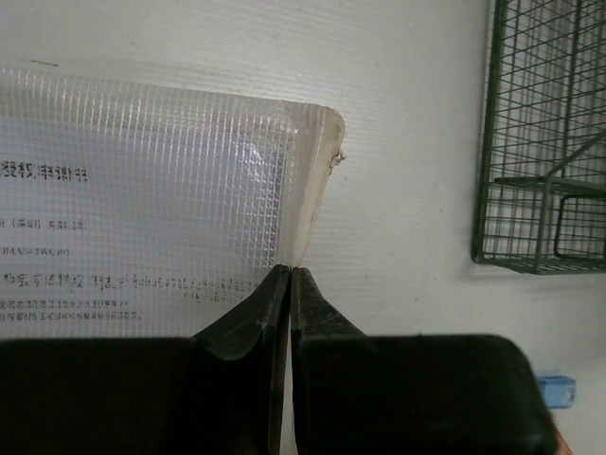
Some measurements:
the point at (492, 13) depth (from camera)	10.4 in
Euclidean distance the point at (492, 13) to the point at (98, 268)	11.9 in
the point at (46, 18) to the point at (115, 352) dist	7.2 in
